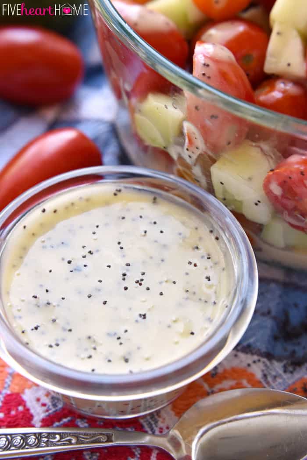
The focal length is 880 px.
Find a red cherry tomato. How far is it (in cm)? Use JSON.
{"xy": [226, 83], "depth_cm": 24.0}
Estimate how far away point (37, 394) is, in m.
0.252
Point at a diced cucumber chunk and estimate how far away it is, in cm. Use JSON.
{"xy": [244, 181], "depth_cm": 24.3}
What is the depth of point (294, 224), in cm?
24.5
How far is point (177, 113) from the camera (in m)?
0.246
